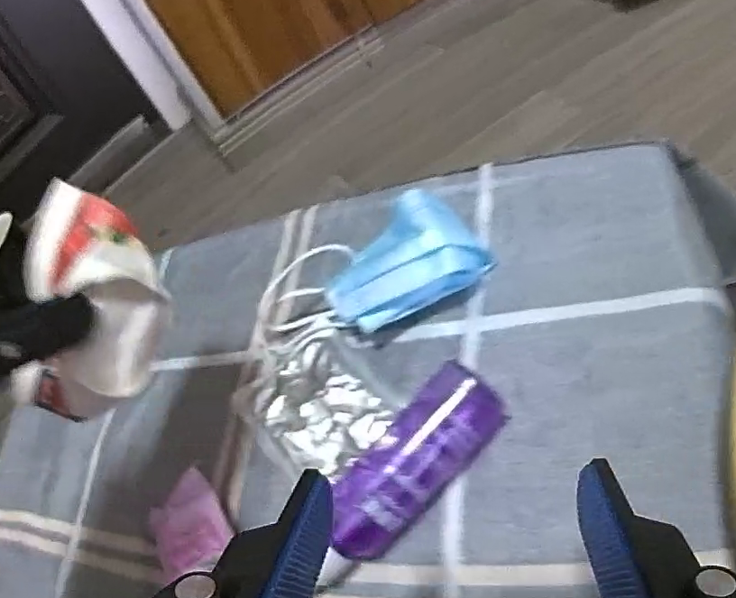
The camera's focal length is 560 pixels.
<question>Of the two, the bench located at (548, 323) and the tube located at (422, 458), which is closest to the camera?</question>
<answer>the tube</answer>
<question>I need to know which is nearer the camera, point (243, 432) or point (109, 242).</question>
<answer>point (109, 242)</answer>
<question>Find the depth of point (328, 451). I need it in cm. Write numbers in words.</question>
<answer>twenty-four centimetres</answer>
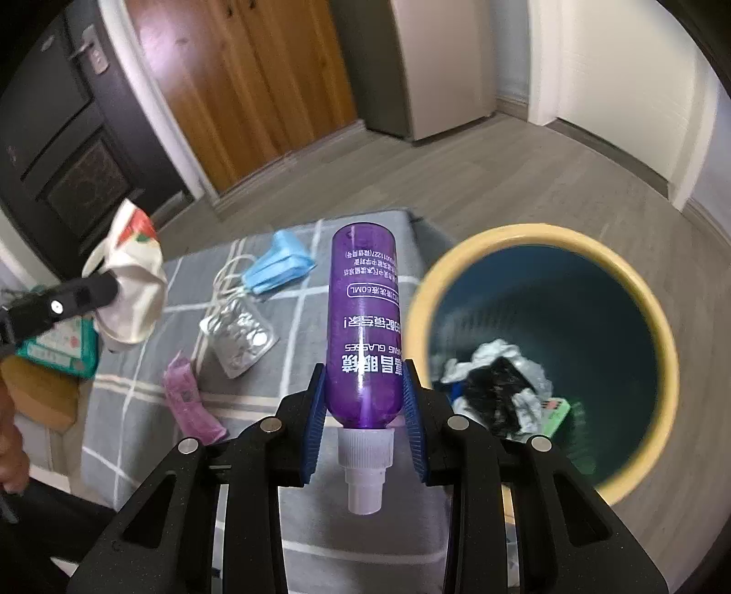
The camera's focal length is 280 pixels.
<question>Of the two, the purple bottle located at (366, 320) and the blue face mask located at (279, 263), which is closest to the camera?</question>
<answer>the purple bottle</answer>
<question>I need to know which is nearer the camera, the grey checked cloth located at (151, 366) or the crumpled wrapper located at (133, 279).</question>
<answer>the crumpled wrapper</answer>
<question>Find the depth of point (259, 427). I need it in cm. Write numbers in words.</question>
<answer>eight centimetres</answer>
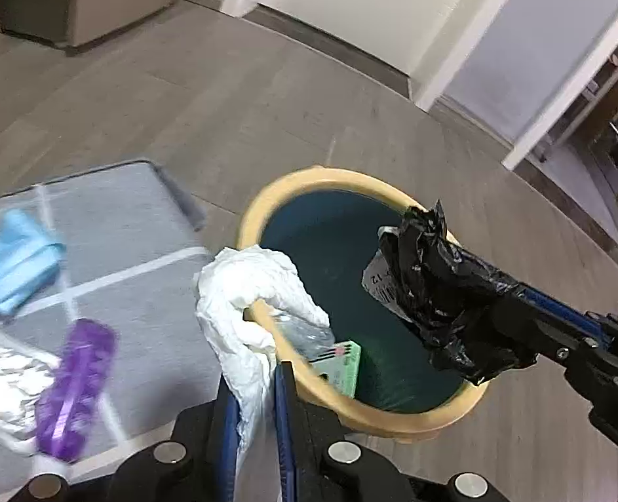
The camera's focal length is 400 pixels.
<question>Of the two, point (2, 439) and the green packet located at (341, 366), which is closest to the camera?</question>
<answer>point (2, 439)</answer>
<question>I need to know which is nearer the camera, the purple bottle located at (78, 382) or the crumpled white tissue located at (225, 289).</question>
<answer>the crumpled white tissue</answer>
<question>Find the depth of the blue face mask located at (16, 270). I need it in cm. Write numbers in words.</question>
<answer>twenty-one centimetres</answer>
